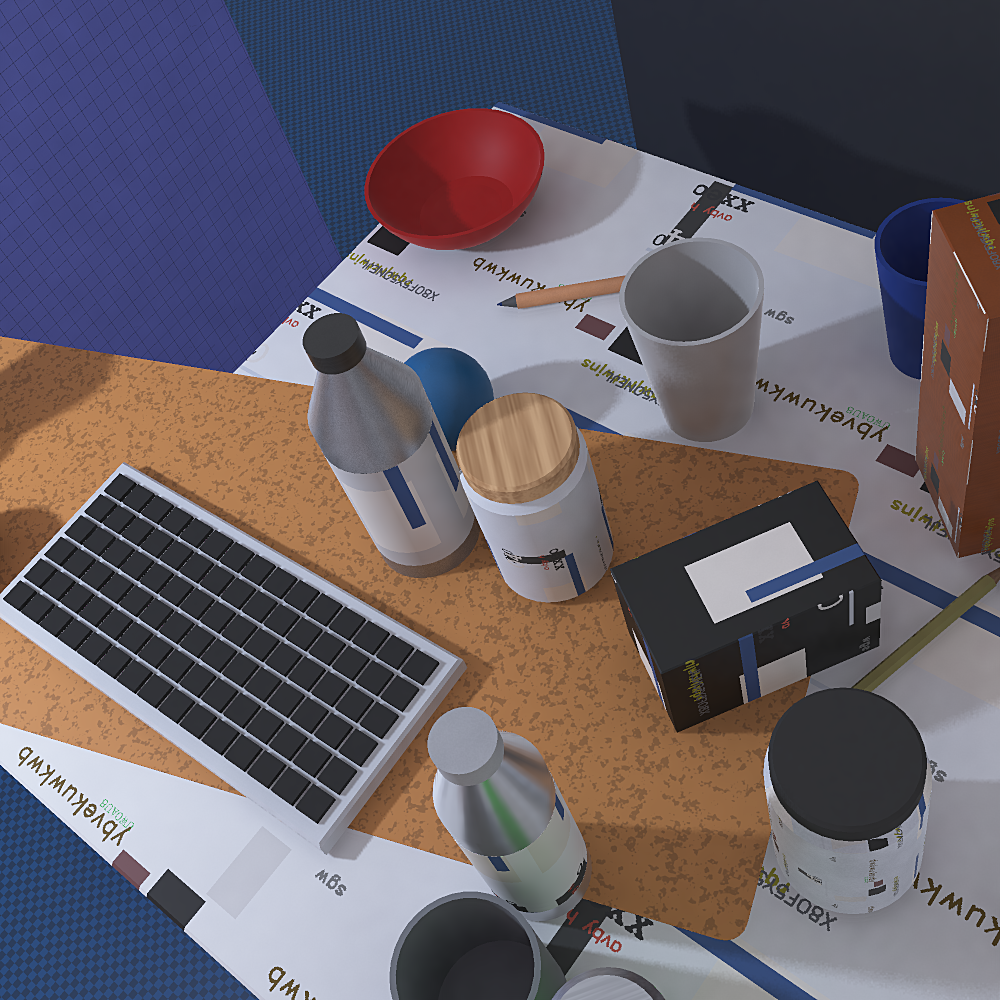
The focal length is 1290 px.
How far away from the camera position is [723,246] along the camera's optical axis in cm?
74.3

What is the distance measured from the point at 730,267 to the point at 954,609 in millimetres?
231

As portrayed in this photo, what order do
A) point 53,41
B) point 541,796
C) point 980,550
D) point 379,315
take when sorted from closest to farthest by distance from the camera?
point 541,796 → point 980,550 → point 379,315 → point 53,41

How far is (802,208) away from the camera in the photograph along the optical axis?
890mm

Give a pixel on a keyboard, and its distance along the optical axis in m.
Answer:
[231,651], 0.770 m

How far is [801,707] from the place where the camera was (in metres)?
0.569

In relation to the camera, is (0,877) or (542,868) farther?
(0,877)

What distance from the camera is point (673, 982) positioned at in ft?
2.057

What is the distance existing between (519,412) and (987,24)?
47.1cm

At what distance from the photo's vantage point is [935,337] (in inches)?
25.46

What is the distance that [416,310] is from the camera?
918 millimetres

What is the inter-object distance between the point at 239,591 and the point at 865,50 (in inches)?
24.15

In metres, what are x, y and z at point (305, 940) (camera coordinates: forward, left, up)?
(0.680, 0.102, -0.232)

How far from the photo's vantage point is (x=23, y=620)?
32.38 inches

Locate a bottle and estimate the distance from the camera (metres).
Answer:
[388, 451], 0.686 metres

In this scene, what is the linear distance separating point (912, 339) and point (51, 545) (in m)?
0.560

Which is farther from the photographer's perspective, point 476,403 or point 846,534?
point 476,403

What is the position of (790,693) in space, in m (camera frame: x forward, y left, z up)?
(0.695, -0.156, -0.104)

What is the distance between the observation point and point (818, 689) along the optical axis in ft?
2.276
